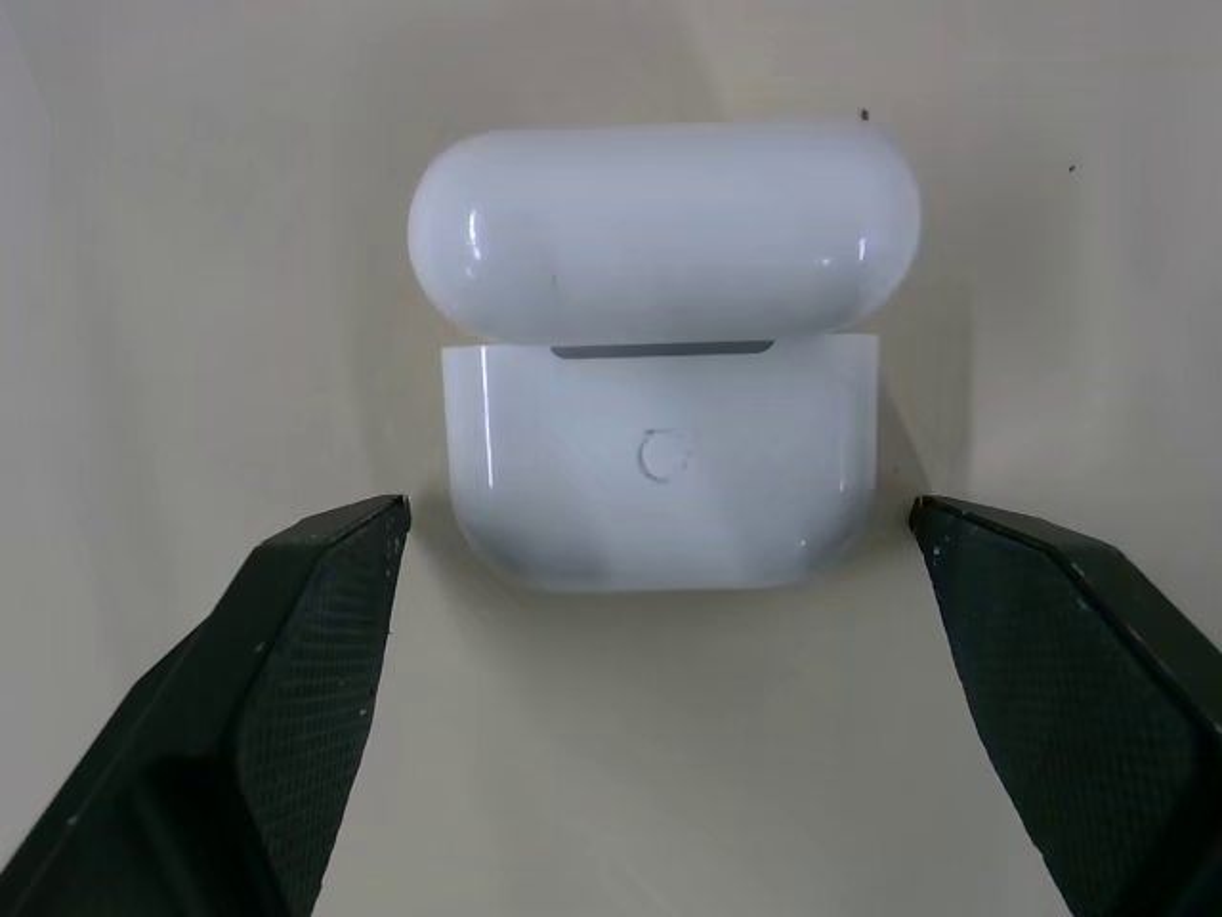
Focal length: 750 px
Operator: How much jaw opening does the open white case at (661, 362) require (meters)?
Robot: It measures about 0.053 m.
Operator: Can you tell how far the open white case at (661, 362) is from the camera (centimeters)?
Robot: Estimated at 8.7 cm.
